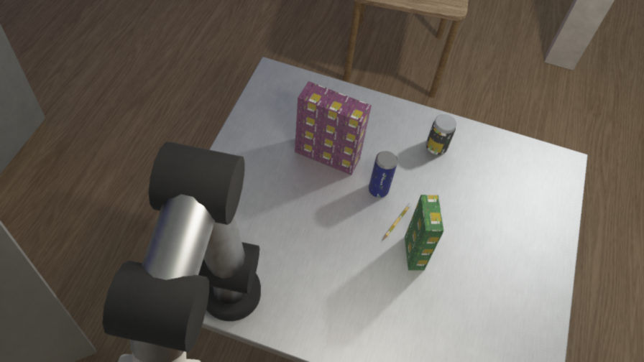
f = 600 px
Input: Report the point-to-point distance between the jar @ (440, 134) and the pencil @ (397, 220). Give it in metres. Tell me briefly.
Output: Around 0.25 metres.
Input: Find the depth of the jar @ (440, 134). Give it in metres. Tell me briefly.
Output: That's 1.52 metres.
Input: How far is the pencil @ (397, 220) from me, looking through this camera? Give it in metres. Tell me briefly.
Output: Around 1.46 metres.
